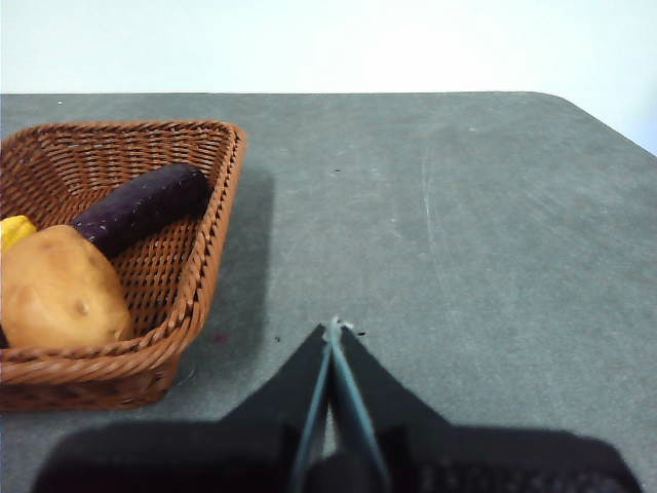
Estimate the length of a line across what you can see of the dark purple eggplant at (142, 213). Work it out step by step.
True span ≈ 4.2 cm
Edge pixels: (128, 182), (153, 234)
Span in pixels = √((153 - 128)² + (234 - 182)²) = 58 px
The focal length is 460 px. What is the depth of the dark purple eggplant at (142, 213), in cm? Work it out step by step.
Depth = focal length · true span / span in pixels = 460 · 4.2 / 58 = 33.3 cm
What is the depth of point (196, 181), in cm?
37.4
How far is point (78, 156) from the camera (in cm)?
40.3
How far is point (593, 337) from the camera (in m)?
0.297
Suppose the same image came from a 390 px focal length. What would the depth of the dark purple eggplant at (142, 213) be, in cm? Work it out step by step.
Depth = focal length · true span / span in pixels = 390 · 4.2 / 58 = 28.2 cm
